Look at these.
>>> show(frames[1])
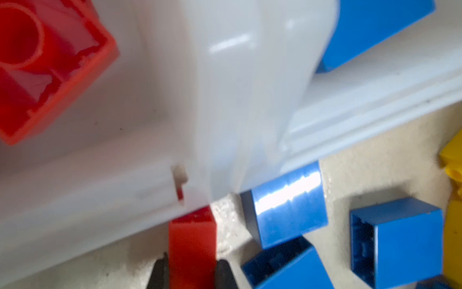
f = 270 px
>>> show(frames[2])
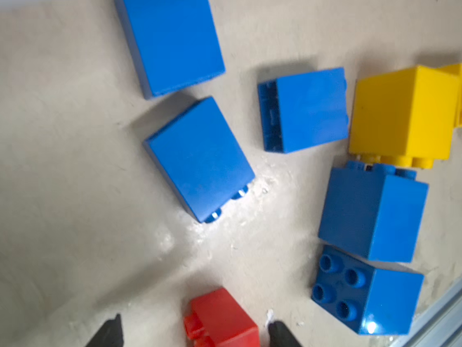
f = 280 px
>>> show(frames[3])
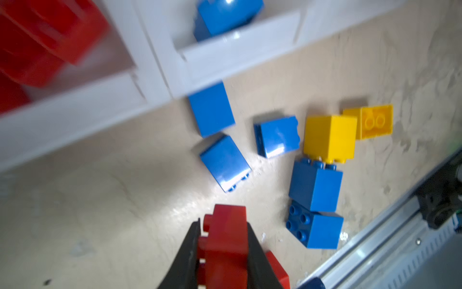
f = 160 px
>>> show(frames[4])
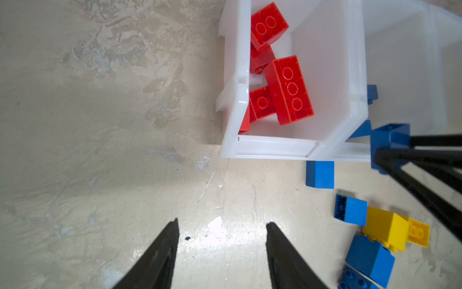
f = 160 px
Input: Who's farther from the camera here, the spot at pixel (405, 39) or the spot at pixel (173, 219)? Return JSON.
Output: {"answer": "spot at pixel (405, 39)"}
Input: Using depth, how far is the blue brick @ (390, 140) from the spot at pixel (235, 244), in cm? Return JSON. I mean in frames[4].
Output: {"answer_cm": 18.8}
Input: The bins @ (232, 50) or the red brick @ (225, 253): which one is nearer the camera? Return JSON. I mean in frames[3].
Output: {"answer": "red brick"}
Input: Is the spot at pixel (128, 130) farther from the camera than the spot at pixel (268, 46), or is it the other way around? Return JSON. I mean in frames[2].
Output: {"answer": "spot at pixel (268, 46)"}
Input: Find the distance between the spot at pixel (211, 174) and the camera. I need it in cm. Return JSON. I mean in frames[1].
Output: {"answer_cm": 7.0}
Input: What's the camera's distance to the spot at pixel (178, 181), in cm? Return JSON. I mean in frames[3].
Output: {"answer_cm": 15.0}
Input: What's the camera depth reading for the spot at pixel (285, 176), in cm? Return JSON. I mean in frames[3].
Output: {"answer_cm": 17.9}
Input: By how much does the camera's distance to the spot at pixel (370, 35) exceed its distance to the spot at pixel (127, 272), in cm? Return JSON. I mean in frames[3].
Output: {"answer_cm": 4.6}
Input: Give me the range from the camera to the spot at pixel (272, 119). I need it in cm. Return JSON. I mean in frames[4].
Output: {"answer_cm": 21.5}
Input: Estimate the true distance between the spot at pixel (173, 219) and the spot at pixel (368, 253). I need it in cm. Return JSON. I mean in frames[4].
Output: {"answer_cm": 25.4}
